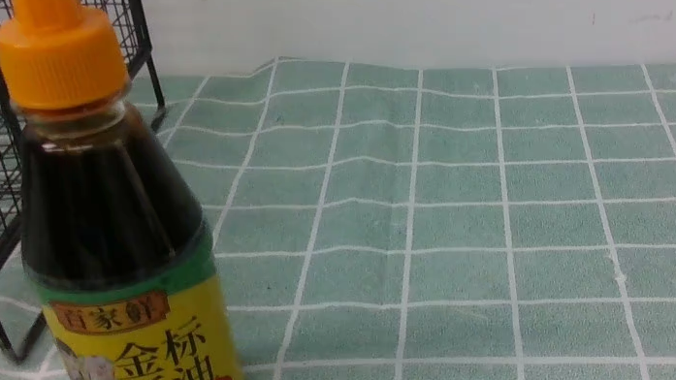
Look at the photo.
Tell me the distance from the viewpoint to the spot at pixel x=470, y=121. (in mm) 520
Tell me the distance from the viewpoint to the spot at pixel x=435, y=148. (in mm) 496
Tell me the distance from the viewpoint to the spot at pixel x=97, y=237. (in mm) 256
Tell me the distance from the viewpoint to the spot at pixel x=654, y=343. (in mm) 342
Tell me the distance from the viewpoint to the spot at pixel x=386, y=316. (in mm) 373
Tell me the distance from the viewpoint to the spot at pixel x=247, y=100. (in mm) 566
Tell me the distance from the camera to the spot at pixel x=126, y=3. (in mm) 561
